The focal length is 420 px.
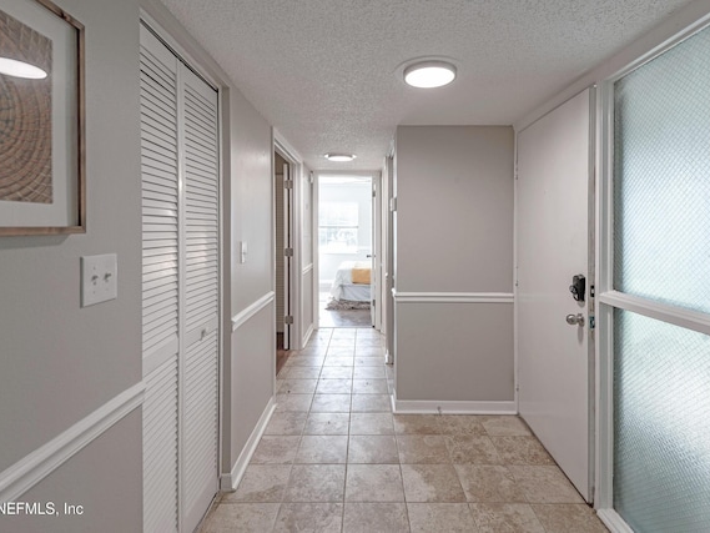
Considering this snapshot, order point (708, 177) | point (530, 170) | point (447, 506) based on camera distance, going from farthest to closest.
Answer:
point (530, 170), point (447, 506), point (708, 177)

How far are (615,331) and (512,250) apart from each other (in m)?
1.13

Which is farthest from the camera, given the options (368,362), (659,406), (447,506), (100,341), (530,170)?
(368,362)

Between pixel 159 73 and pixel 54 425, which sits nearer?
pixel 54 425

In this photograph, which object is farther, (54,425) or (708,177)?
(708,177)

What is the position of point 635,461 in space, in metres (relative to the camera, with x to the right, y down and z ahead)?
(1.18, 0.82, 1.80)

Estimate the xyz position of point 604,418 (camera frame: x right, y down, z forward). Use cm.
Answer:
(114, 70, 197)

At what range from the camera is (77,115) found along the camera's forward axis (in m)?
0.93

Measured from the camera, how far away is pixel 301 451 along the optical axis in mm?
2467

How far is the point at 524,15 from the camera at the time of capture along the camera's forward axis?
4.91 ft

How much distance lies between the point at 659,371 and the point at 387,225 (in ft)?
9.99

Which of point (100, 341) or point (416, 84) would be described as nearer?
point (100, 341)

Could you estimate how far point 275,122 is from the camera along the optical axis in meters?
2.91

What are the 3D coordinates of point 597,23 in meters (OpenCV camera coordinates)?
(0.88, -0.89, 1.56)

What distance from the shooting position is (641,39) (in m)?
1.66

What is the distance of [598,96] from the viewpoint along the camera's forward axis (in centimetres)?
194

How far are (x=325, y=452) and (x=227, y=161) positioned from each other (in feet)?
5.60

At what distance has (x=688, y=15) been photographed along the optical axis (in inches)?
56.2

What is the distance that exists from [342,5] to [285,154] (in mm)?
2349

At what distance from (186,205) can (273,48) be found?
0.74m

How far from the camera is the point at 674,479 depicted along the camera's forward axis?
1574mm

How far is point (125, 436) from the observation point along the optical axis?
46.1 inches

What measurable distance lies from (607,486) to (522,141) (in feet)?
6.62
